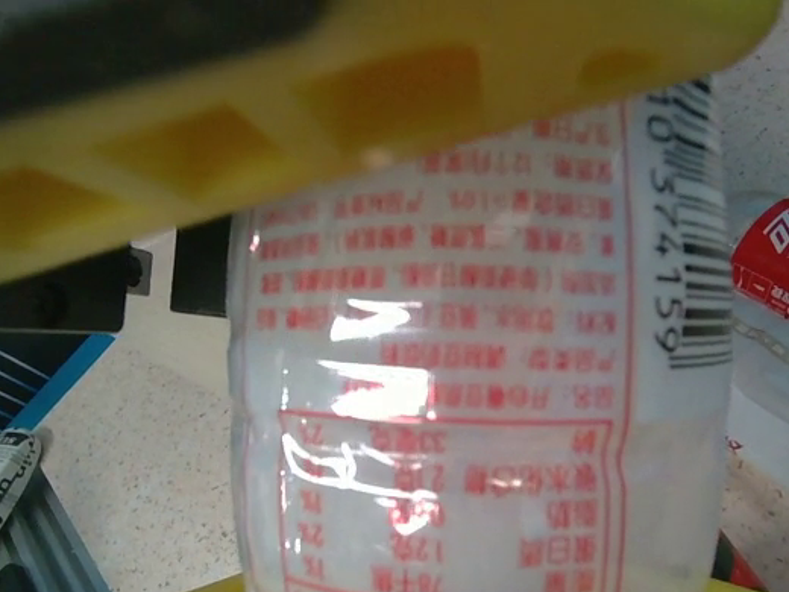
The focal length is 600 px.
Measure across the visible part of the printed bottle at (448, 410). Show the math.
Real size ≈ 5.4 cm
Endpoints: (232, 417), (727, 403)
Size in the image = sqrt((727 - 232)^2 + (417 - 403)^2) = 495 px
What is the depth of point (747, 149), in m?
0.40
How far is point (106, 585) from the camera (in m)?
0.44
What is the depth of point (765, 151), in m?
0.39
